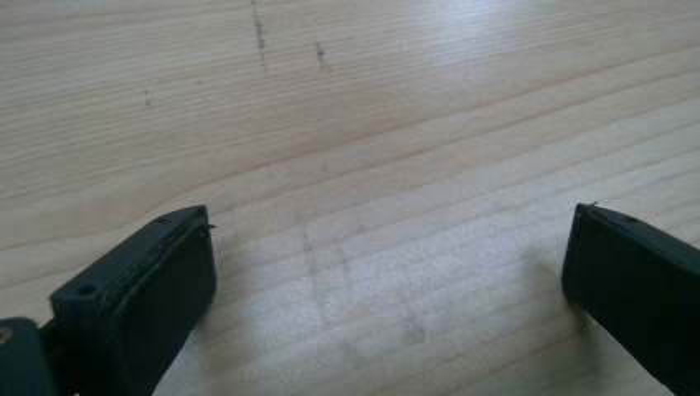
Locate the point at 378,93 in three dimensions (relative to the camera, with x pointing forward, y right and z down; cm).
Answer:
(12.6, 1.0, -3.7)

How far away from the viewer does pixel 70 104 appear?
12.6cm

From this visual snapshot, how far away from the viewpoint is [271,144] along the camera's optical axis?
0.117m

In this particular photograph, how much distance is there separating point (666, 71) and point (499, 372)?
12.5cm

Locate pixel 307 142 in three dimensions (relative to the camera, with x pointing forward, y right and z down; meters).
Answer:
(0.117, -0.014, -0.018)

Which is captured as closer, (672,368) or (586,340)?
(672,368)

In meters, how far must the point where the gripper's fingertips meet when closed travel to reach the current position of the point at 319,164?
0.027

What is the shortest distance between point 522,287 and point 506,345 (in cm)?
1.6

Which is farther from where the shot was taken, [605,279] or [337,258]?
[337,258]

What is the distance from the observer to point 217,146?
4.62 inches

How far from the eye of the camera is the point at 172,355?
0.228 ft

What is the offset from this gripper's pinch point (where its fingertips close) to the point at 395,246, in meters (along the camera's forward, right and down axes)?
(-0.012, 0.003, 0.006)

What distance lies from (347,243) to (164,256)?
0.162 ft

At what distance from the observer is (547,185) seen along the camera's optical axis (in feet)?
0.358

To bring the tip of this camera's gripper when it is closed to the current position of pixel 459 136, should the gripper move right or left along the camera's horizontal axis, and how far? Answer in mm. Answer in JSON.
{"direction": "right", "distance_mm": 26}

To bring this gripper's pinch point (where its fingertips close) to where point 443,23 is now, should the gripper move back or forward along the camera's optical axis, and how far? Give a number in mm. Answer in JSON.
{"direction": "forward", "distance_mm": 28}

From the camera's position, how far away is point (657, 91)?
12.4 cm

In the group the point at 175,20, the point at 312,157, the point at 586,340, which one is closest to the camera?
the point at 586,340

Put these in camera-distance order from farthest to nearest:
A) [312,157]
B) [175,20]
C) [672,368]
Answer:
[175,20] > [312,157] > [672,368]

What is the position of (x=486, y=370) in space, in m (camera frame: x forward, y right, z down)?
(0.087, 0.033, 0.042)

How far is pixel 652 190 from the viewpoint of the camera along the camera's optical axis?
0.108m

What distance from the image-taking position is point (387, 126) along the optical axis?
0.393ft

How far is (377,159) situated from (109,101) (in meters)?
0.098

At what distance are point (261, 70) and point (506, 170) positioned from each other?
9.2cm

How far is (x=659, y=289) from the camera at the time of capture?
0.206ft

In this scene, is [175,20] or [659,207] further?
[175,20]
